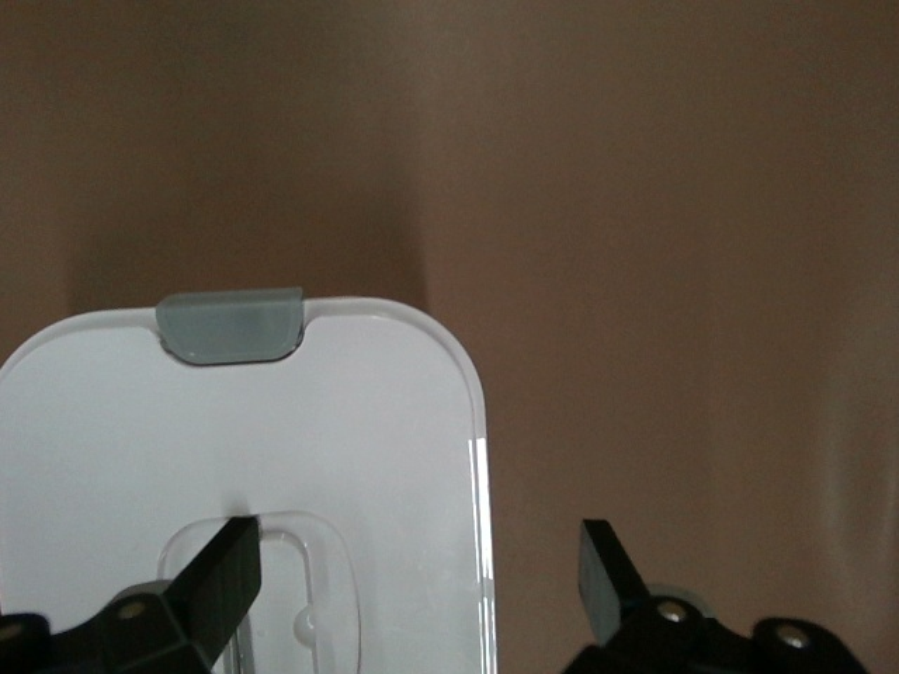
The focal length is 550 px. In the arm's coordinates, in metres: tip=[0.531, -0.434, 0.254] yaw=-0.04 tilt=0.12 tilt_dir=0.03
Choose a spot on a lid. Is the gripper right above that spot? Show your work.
Lid: at (347, 441)
Where the gripper would land: (408, 455)
Gap right in the image: about -0.028 m
Gap up in the image: about 0.009 m
Image right, in the arm's axes = (cos(yaw), sin(yaw)) = (cos(-0.04), sin(-0.04)) = (0.999, -0.040)
Image up, in the arm's axes = (-sin(yaw), cos(yaw)) = (0.040, 0.999)
Move = gap right * image right + gap up * image up = -0.028 * (0.999, -0.040) + 0.009 * (0.040, 0.999) = (-0.028, 0.010) m
Target = tip + move = (0.531, -0.434) + (-0.028, 0.010) = (0.503, -0.424) m
Length of the move = sqrt((-0.028)^2 + 0.010^2) = 0.030 m
Lined up (within 0.02 m)? 0.030 >= 0.02, so no
